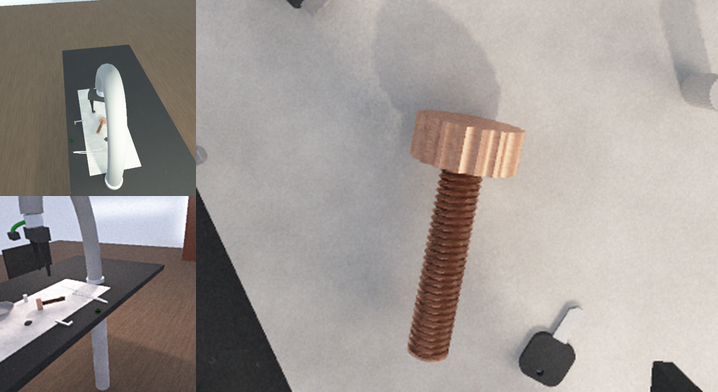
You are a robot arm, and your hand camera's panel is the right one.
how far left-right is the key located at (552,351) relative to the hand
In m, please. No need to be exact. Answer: right 0.05 m
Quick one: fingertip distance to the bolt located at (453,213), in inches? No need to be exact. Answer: 4 in
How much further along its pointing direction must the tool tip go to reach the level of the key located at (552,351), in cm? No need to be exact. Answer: 14 cm
